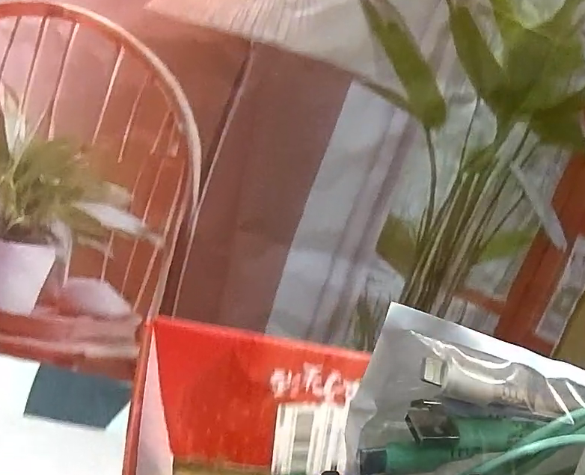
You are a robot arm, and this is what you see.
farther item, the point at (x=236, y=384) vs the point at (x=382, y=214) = point at (x=382, y=214)
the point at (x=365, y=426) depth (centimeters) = 14.1
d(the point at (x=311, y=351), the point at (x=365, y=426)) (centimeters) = 24.8
